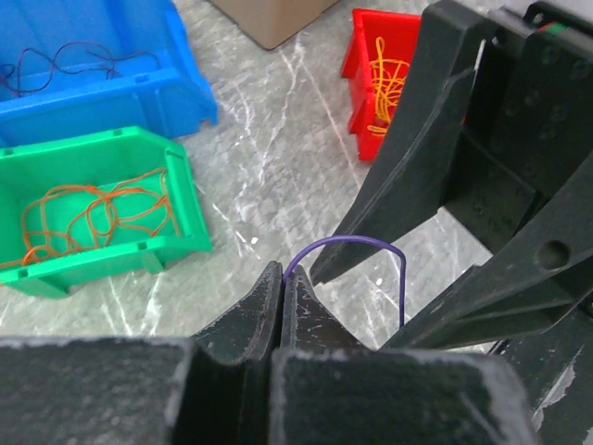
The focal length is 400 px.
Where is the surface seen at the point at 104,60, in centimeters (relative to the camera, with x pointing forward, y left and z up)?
(48.0, 23.0, 19.3)

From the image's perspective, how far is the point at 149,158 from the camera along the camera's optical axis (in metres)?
0.408

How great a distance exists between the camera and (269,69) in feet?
1.710

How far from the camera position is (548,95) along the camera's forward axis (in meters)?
0.123

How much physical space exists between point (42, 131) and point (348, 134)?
1.072 feet

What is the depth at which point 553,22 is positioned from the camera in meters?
0.122

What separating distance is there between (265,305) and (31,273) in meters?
0.286

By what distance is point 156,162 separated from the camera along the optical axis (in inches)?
16.56

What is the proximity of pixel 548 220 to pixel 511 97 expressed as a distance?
0.047m

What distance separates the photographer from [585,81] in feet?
0.366

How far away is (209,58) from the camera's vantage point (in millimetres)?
513

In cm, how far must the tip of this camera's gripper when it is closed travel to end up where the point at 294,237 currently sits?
29.0

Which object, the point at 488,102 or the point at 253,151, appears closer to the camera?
the point at 488,102

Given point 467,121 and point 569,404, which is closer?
point 467,121

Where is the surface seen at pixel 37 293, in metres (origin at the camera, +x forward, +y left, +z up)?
(0.359, 0.232, -0.063)

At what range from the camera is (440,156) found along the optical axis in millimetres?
161

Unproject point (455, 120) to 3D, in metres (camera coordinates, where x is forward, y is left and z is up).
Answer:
(0.148, -0.060, 0.038)

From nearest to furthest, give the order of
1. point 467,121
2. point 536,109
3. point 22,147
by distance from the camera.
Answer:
point 536,109 → point 467,121 → point 22,147

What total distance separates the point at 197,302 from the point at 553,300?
0.322 m

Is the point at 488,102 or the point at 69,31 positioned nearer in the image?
the point at 488,102

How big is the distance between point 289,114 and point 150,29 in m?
0.189

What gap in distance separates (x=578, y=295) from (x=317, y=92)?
43.2 cm

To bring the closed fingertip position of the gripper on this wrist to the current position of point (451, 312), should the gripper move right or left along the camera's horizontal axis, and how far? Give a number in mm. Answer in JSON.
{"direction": "right", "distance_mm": 56}

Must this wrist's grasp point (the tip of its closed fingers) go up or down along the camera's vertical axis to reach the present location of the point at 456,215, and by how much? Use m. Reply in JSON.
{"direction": "up", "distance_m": 0.022}

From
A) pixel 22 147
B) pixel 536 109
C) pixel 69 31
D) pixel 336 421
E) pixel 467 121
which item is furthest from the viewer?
pixel 69 31

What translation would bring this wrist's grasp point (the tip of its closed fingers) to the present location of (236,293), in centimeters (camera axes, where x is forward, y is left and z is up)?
(25.7, 5.7, -5.3)

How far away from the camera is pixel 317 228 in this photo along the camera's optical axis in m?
0.447
